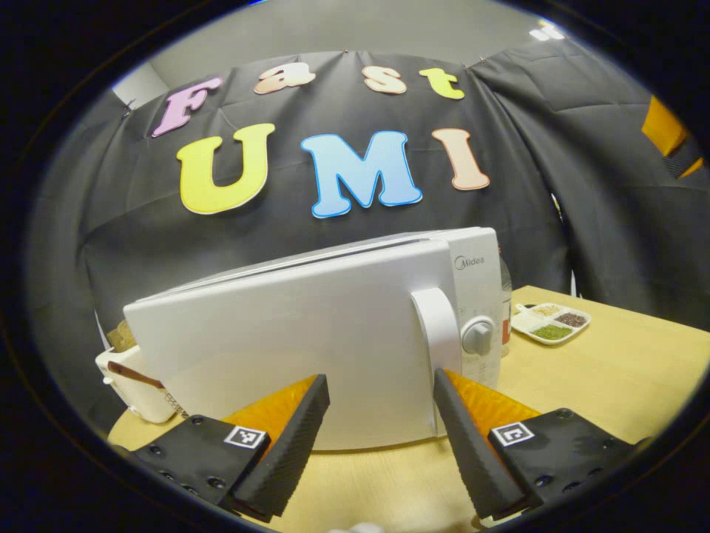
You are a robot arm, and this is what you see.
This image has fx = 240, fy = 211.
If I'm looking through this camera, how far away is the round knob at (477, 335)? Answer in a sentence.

In camera coordinates, the round knob at (477, 335) has a depth of 21.4 centimeters.

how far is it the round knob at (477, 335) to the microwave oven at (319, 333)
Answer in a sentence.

The estimated distance from the microwave oven at (319, 333) to the round knob at (477, 335) is 16.4 centimeters.

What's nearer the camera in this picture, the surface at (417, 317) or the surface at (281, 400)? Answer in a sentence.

Between the surface at (417, 317) and the surface at (281, 400), the one closer to the camera is the surface at (281, 400).

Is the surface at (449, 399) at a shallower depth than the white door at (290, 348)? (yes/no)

Yes.

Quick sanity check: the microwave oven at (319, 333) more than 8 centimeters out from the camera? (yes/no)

Yes.

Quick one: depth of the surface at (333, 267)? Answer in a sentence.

The surface at (333, 267) appears at a camera distance of 16.0 centimeters.

